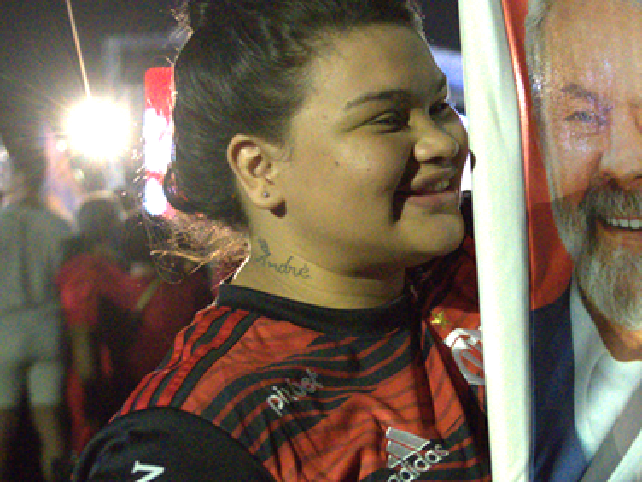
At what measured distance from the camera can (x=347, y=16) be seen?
1561 millimetres

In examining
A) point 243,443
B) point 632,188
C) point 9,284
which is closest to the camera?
point 243,443

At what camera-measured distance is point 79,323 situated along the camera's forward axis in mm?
6753

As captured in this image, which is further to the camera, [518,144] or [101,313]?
[101,313]

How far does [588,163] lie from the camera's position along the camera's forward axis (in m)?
1.53

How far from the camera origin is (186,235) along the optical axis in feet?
6.68

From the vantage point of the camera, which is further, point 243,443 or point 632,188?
point 632,188

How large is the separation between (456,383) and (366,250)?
0.25 m

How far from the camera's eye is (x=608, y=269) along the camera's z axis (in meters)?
1.54

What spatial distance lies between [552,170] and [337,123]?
0.96 feet

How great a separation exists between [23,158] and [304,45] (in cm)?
555

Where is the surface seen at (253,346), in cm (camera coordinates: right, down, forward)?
(-9, 14, 147)

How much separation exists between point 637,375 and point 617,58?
443mm

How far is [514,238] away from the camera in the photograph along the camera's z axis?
144 centimetres

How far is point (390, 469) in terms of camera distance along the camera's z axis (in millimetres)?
1391

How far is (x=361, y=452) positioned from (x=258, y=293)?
29 centimetres

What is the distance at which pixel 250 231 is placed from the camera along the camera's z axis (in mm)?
1679

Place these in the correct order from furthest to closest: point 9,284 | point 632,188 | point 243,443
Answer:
1. point 9,284
2. point 632,188
3. point 243,443

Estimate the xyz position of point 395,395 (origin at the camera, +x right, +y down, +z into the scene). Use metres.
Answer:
(0.10, 0.20, 1.48)

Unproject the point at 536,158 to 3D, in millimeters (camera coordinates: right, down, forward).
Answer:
(287, -110, 1487)

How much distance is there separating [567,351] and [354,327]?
0.29 meters

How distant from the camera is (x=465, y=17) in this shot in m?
1.50
